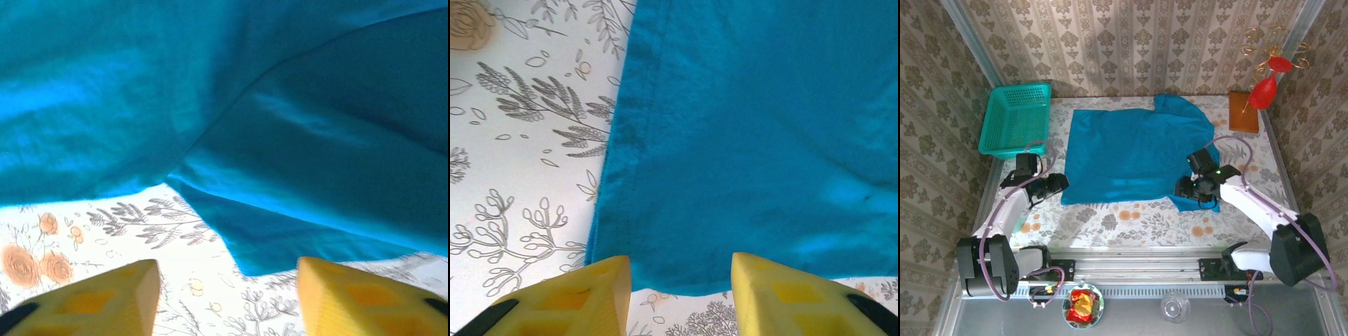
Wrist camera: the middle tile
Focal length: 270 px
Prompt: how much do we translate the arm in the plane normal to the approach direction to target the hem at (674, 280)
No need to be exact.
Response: Left: 0 cm, down: 7 cm

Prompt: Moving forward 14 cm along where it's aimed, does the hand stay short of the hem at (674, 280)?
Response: Nope

